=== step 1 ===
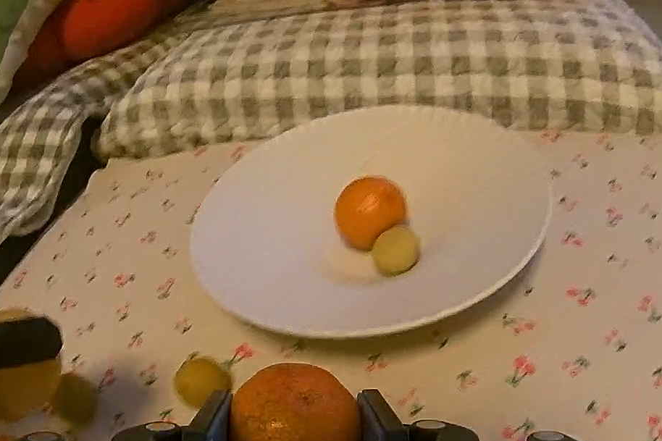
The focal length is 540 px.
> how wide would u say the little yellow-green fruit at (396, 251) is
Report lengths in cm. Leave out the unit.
2.9
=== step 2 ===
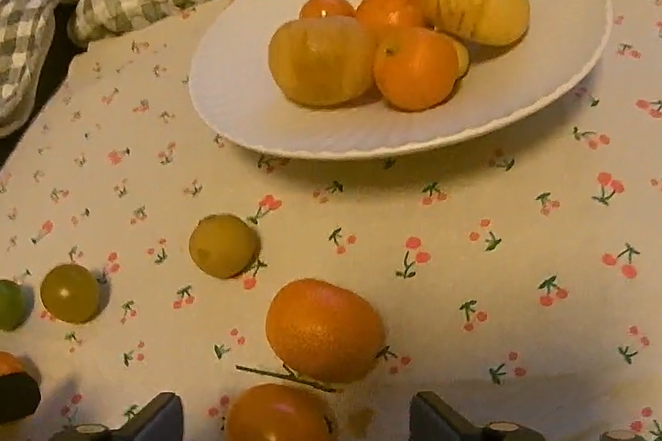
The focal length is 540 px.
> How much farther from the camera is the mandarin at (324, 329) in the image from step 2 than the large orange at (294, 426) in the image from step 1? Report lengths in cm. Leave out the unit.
5.0
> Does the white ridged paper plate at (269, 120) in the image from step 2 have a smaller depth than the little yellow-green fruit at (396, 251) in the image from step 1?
Yes.
